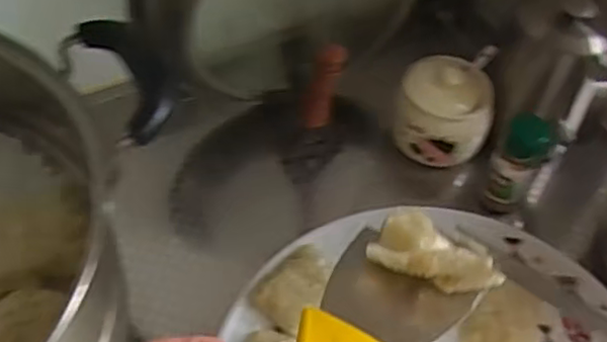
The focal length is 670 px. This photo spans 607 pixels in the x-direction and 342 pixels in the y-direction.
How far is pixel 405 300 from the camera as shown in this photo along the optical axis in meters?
0.349

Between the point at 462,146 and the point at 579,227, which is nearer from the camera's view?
the point at 462,146

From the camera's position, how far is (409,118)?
28.99 inches

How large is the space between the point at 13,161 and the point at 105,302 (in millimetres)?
147

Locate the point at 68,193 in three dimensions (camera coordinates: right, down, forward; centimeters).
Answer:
(-16.7, 1.6, 48.0)

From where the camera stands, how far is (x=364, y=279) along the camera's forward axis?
35.1 centimetres

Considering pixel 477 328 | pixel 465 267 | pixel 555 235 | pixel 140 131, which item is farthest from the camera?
pixel 555 235

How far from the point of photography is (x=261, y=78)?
779 mm

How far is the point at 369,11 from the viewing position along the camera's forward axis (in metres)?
0.711

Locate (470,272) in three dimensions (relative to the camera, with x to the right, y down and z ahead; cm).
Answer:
(8.2, 5.0, 32.9)

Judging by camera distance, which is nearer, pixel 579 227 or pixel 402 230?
pixel 402 230

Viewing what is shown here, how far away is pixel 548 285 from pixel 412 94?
0.241m

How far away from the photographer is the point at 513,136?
66.5 centimetres

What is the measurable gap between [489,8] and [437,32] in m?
0.073

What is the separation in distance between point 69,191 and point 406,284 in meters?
0.259

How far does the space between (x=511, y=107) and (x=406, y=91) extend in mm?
120

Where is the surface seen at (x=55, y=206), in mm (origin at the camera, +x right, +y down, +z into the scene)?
(-174, 25, 475)

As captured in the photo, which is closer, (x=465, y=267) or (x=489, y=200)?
(x=465, y=267)

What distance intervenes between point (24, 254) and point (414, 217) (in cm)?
25.9

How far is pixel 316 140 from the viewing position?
0.763m

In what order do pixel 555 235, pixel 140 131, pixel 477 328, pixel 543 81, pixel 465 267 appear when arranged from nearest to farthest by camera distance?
1. pixel 465 267
2. pixel 140 131
3. pixel 477 328
4. pixel 543 81
5. pixel 555 235

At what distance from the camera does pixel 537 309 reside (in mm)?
632

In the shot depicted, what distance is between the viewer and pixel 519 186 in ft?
2.253
